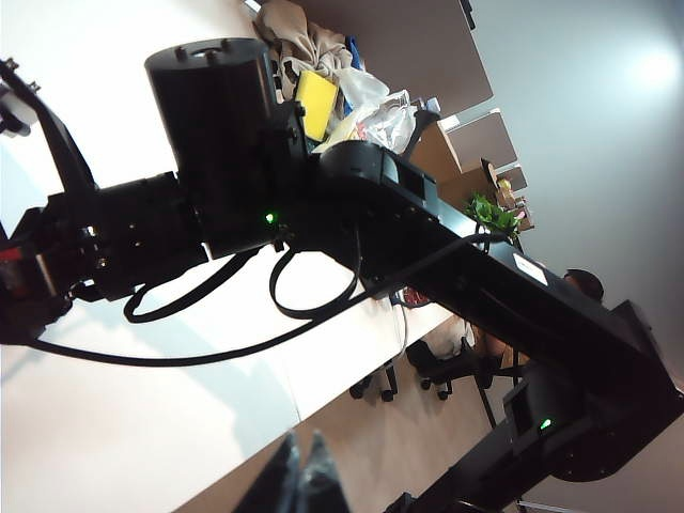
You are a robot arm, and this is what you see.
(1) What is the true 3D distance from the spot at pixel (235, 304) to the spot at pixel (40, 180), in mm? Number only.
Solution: 240
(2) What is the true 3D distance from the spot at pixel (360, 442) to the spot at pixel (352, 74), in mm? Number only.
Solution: 2004
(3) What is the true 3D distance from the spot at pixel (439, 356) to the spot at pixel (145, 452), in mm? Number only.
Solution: 2215
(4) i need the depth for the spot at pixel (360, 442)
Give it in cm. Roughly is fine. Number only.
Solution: 245
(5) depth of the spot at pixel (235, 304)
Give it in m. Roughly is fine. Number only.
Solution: 0.57
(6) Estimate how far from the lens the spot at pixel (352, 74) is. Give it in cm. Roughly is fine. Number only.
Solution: 90
